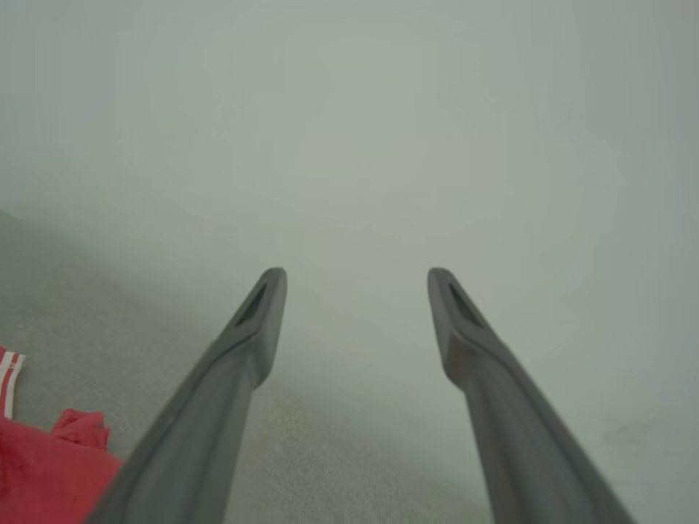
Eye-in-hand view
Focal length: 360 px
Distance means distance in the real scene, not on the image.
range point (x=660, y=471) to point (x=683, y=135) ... 0.476m.
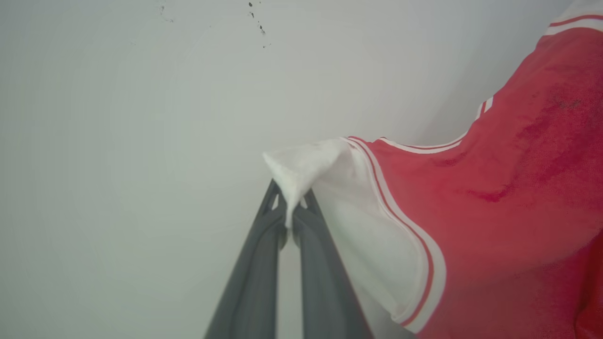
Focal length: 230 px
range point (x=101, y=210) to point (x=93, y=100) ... 0.143m.
